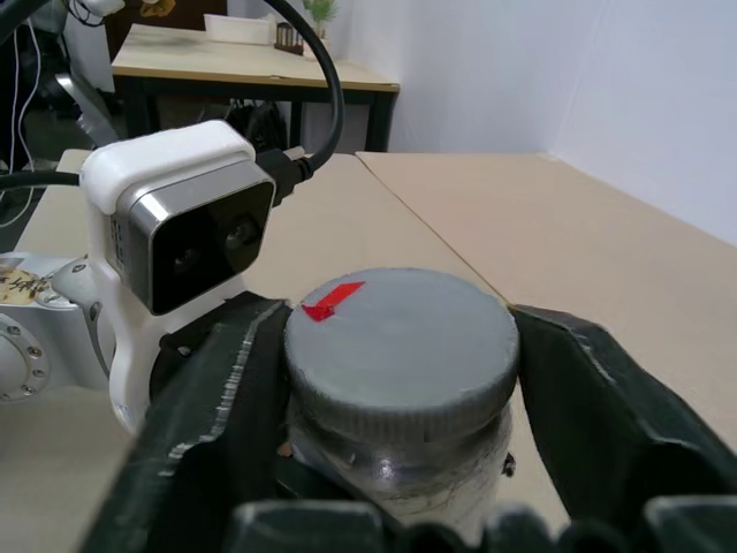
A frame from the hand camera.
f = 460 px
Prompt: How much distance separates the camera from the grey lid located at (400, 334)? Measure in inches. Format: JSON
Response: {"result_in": 3.5}

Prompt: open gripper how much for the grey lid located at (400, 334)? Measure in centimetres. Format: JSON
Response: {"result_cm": 4.2}

